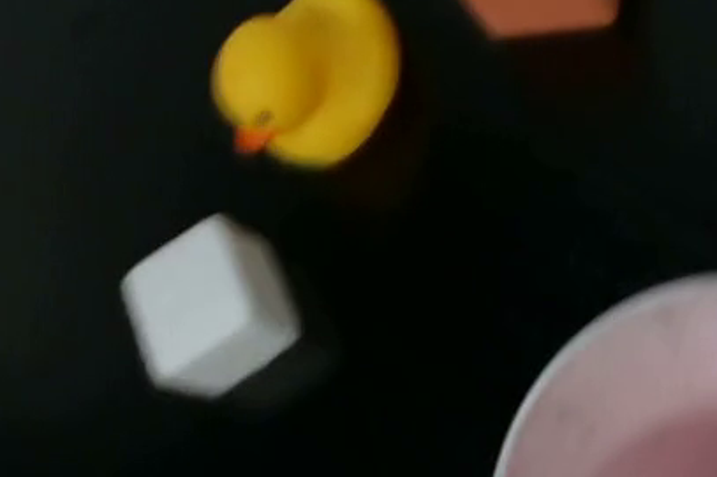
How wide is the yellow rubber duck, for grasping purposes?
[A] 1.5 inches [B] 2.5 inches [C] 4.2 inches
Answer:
B
